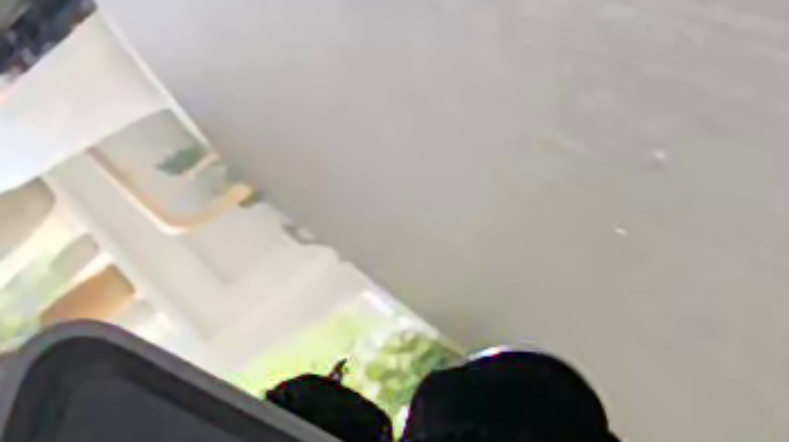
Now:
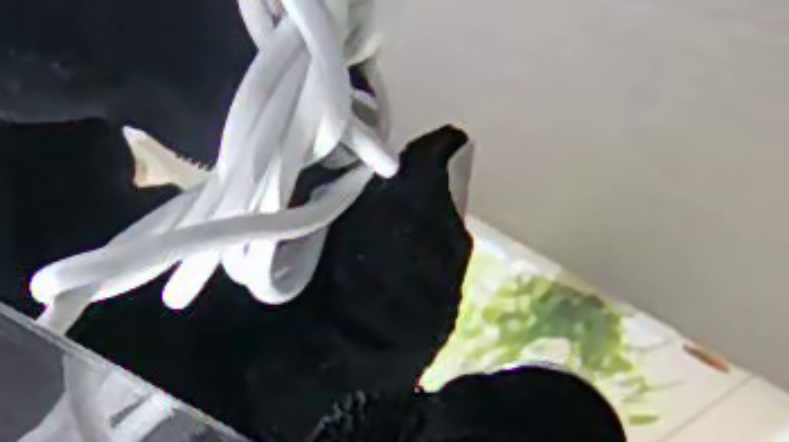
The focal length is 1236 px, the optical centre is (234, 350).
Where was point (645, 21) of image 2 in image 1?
[470, 146]
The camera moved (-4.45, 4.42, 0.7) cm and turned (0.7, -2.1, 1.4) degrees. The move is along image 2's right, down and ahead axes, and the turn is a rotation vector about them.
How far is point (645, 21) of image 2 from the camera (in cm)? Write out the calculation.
Match in image 1: (470, 146)
Lens distortion: small
Corrected for the turn = (470, 146) rotated by (-0.7, 2.1, -1.4) degrees = (512, 154)
Disparity in x = 512 - 645 = -133 px
Pixels from centre = 512 - 234 = 278 px
Depth = (focal length * move right - pixels from centre * move ahead) / disparity = (1236 * (-4.45) - 278 * 0.7) / (-133) = (-5500.2 - 194.6) / (-133) = -5694.8 / (-133) = 42.8 cm
